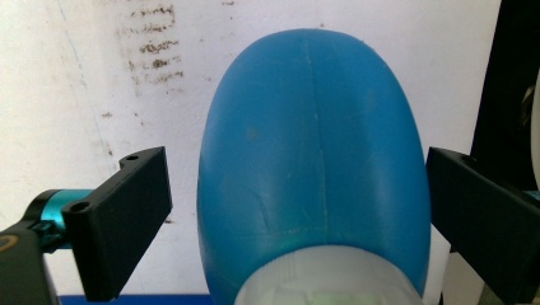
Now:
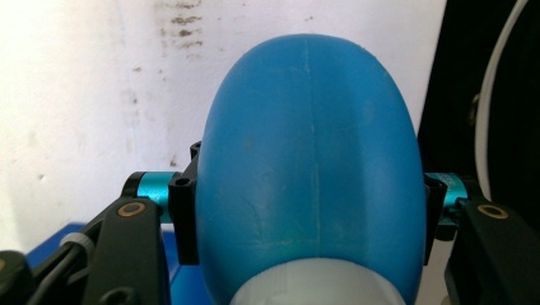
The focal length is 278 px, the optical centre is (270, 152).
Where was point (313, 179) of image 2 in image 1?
moved
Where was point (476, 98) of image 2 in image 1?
[530, 92]
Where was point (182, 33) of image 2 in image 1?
[156, 64]
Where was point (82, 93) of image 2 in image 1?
[44, 150]
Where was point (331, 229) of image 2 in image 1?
moved
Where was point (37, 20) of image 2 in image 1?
out of view
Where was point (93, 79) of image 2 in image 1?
[55, 132]
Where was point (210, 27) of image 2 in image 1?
[191, 52]
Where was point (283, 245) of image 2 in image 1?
moved
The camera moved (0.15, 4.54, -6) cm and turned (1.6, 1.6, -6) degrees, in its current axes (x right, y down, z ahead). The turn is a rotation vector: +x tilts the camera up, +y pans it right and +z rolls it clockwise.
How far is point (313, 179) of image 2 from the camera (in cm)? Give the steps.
In image 1: it moved, so can't triangulate
Depth by eye ≈ 6.5 cm
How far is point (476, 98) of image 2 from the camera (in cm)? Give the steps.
In image 1: (530, 92)
Lens distortion: small
With the camera's turn undone = (530, 92) rotated by (-1.6, -1.6, 6) degrees = (519, 128)
Parallax in x = 519 - 476 = 43 px
Pixels from centre = 519 - 270 = 249 px
Depth = (focal length × move right - pixels from centre × move ahead) / parallax = (278 × 0.15 - 249 × (-6)) / 43 = (41.7 - (-1494)) / 43 = 1535.7 / 43 = 35.7 cm
